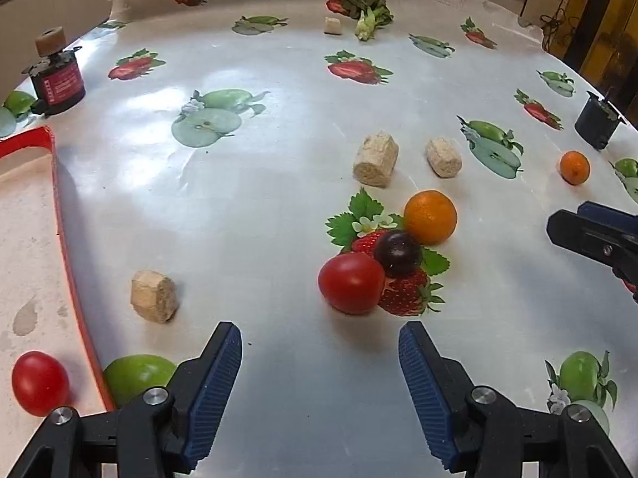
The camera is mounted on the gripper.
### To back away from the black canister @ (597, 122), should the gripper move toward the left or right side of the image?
Left

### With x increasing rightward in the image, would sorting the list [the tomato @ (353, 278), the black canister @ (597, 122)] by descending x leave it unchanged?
No

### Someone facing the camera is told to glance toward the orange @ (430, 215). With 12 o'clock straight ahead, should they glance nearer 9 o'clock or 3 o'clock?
9 o'clock

